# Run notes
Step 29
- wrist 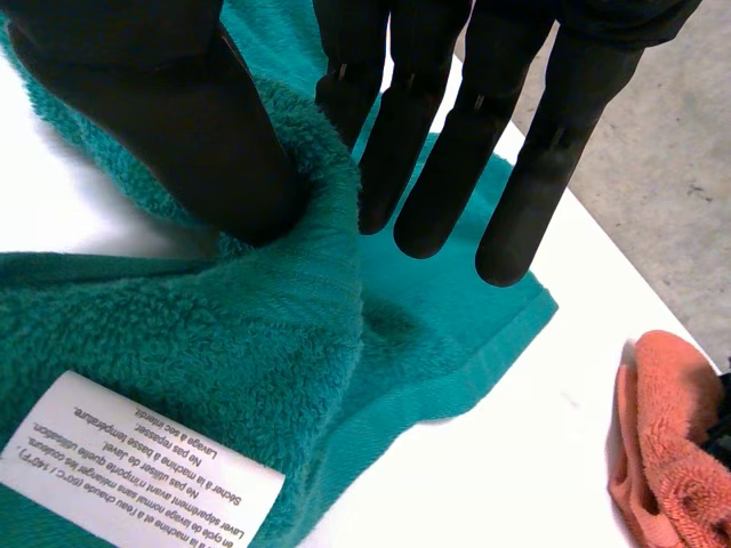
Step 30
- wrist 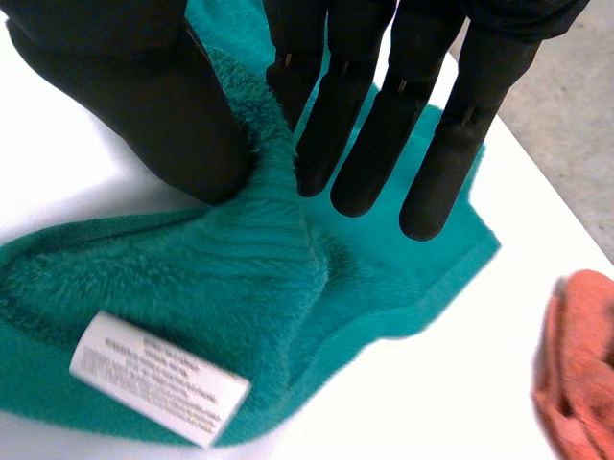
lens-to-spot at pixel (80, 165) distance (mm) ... 164
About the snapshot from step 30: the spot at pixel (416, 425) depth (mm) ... 191
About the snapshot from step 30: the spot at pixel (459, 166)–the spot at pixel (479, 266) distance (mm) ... 205
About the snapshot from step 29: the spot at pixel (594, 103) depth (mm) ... 105
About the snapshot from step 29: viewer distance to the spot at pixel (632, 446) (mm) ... 262
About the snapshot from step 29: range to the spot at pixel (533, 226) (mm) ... 119
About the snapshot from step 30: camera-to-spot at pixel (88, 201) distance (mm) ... 160
